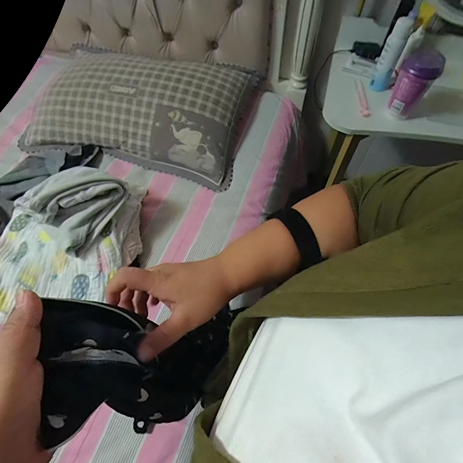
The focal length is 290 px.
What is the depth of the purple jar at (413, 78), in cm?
65.1
